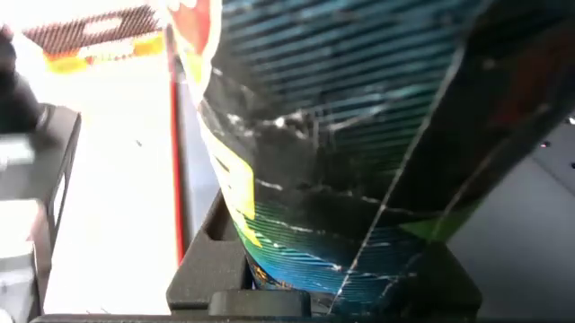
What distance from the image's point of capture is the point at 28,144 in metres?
0.408

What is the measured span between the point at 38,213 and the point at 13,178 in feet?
0.220

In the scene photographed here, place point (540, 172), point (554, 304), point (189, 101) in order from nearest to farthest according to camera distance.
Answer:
point (554, 304) → point (540, 172) → point (189, 101)

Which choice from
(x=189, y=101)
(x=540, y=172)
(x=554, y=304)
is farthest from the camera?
(x=189, y=101)

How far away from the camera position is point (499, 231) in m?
0.229

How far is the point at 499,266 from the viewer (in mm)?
213

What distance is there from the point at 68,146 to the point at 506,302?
1.775ft

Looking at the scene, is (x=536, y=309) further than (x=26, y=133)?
No

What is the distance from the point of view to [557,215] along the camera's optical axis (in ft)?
0.755

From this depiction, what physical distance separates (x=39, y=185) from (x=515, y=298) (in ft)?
1.683

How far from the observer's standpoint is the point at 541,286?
0.665ft

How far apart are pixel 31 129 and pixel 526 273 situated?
587mm

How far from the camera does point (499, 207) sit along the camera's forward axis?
241 mm

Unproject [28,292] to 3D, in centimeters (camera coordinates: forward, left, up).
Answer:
(32.6, 28.8, -14.7)

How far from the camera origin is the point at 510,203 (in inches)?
9.52

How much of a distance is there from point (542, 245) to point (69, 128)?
586 millimetres

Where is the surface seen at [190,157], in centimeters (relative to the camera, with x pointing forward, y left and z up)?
(29.0, 9.5, 0.3)

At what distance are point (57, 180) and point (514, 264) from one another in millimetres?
507

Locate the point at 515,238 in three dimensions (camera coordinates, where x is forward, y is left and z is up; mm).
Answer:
(224, -175, -60)

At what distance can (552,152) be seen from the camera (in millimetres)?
235

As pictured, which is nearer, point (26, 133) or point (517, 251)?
point (517, 251)

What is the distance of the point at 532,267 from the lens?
210 mm
